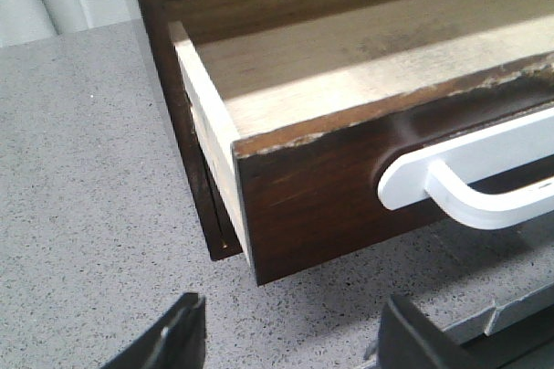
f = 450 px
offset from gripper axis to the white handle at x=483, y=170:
Right by 0.086 meters and up by 0.013 meters
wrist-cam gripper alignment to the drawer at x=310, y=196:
Right by 0.009 meters and up by 0.009 meters
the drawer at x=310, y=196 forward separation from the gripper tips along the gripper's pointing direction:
0.070 meters
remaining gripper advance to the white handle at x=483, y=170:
0.094 meters
